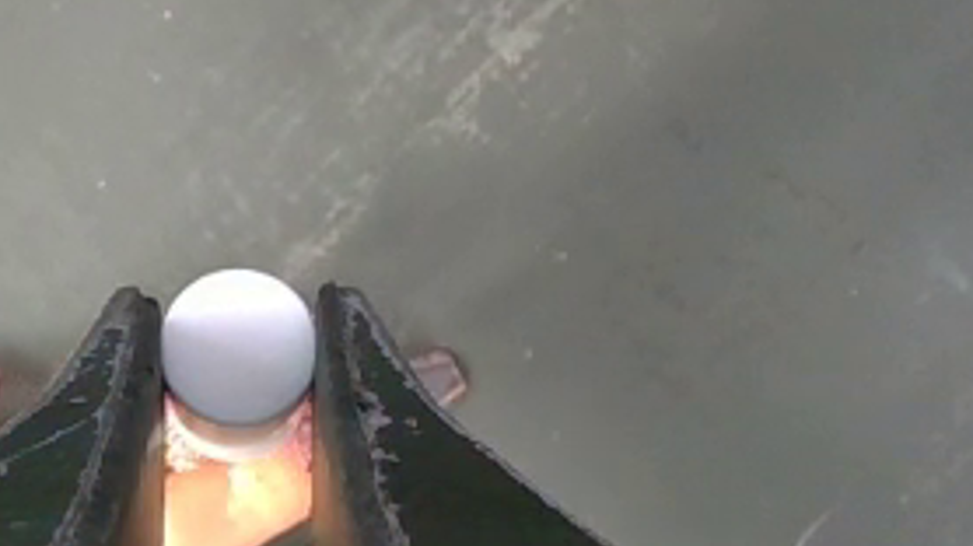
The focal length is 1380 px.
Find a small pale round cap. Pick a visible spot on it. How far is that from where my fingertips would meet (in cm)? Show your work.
Where the fingertips would meet: pixel (249, 320), depth ~ 14.9 cm
Small pale round cap: pixel (236, 344), depth ~ 13.3 cm
Ahead = object depth - fingertip depth = 13.3 - 14.9 = -1.6 cm
Right of the fingertips ~ -0.1 cm
Down from the fingertips ~ 0.0 cm
Straight-line distance = sqrt(ahead**2 + right**2 + down**2) = sqrt((-1.6)**2 + (-0.1)**2 + 0.0**2) = 1.6 cm
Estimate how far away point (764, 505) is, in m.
0.172
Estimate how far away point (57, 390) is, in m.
0.112
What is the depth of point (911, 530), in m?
0.166
